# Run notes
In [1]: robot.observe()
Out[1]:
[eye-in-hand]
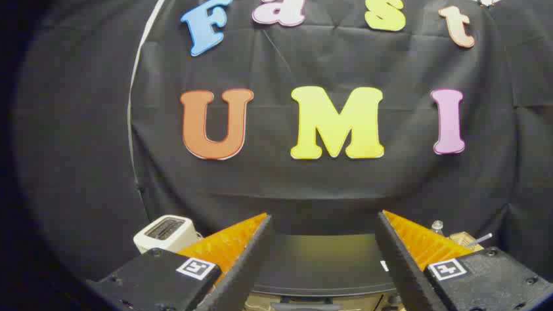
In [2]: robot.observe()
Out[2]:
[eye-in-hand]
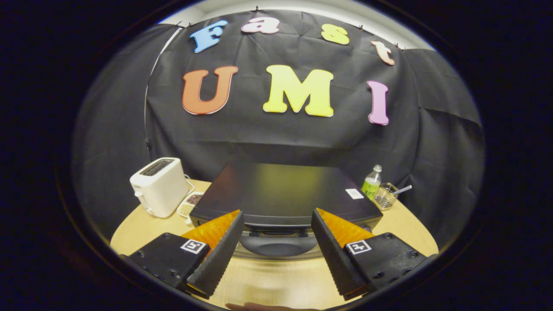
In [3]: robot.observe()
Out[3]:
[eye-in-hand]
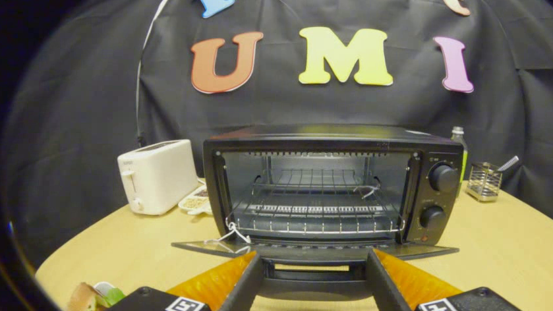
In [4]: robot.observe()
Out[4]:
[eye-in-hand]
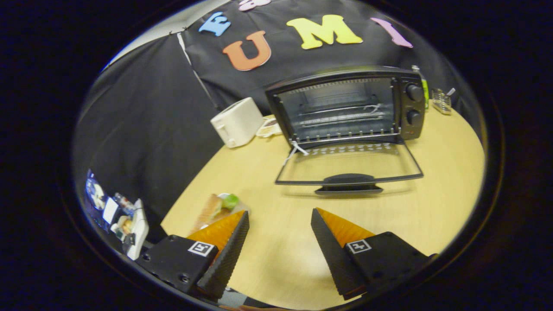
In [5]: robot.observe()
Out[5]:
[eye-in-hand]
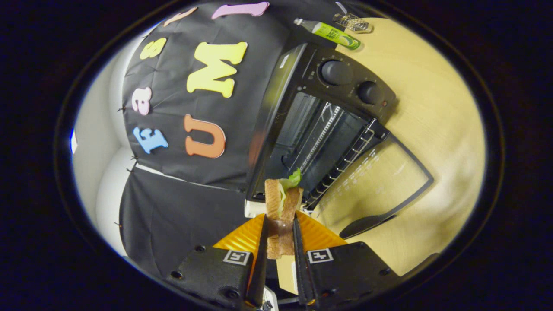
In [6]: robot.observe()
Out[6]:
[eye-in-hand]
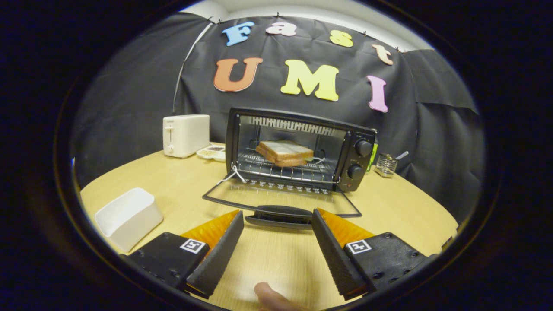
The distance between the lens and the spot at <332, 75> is 69.2 centimetres.
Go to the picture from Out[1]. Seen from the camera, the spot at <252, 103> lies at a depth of 84.8 centimetres.
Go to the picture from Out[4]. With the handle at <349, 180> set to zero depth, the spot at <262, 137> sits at 35.7 centimetres.
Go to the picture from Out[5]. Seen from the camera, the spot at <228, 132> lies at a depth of 72.9 centimetres.
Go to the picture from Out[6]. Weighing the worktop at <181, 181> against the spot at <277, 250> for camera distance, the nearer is the spot at <277, 250>.
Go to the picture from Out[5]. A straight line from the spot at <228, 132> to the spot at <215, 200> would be 56.4 centimetres long.
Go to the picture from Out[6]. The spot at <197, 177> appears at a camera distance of 32.6 centimetres.
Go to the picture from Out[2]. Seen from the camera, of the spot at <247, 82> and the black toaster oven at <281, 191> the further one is the spot at <247, 82>.
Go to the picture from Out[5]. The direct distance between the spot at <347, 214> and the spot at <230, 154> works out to 73.5 centimetres.
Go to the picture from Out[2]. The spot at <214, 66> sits 57.2 centimetres from the camera.
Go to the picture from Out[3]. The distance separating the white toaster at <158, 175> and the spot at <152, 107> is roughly 61.8 centimetres.
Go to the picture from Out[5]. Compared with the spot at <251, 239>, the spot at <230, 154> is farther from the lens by 72.4 centimetres.
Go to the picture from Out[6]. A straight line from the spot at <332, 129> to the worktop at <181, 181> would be 39.2 centimetres long.
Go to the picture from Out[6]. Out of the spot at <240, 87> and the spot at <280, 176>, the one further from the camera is the spot at <240, 87>.
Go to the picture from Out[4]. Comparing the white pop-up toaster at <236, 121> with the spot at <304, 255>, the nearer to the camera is the spot at <304, 255>.
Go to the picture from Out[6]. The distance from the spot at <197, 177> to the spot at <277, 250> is 29.3 centimetres.
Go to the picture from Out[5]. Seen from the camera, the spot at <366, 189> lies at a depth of 23.1 centimetres.
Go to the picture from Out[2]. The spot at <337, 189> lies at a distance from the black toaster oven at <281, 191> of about 14.1 centimetres.
